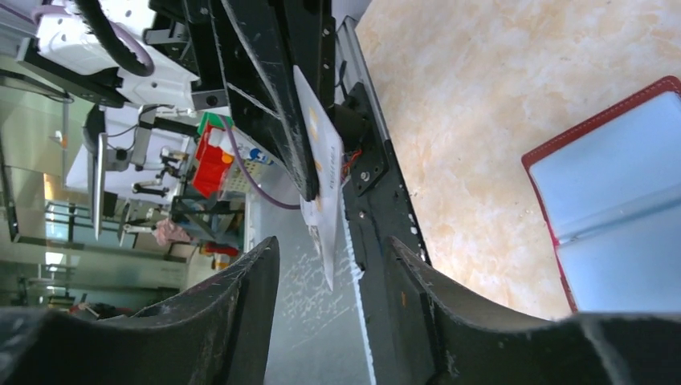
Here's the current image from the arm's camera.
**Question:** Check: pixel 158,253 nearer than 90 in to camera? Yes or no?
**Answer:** No

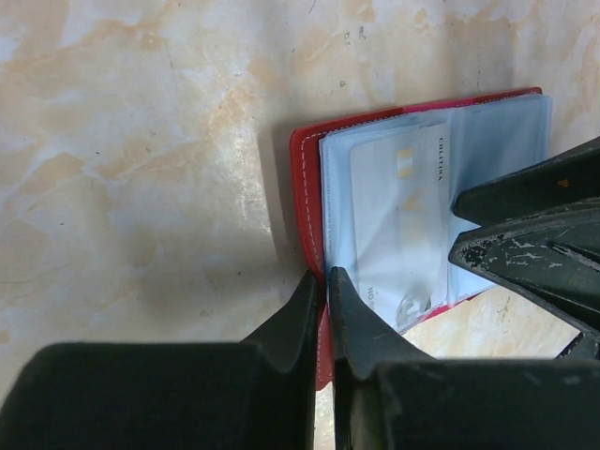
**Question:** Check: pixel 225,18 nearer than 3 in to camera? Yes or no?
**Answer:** No

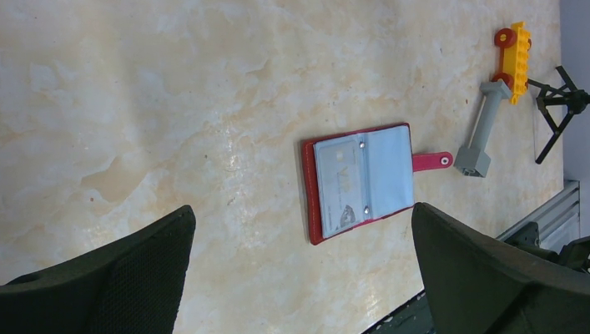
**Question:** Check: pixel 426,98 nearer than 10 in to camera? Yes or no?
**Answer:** No

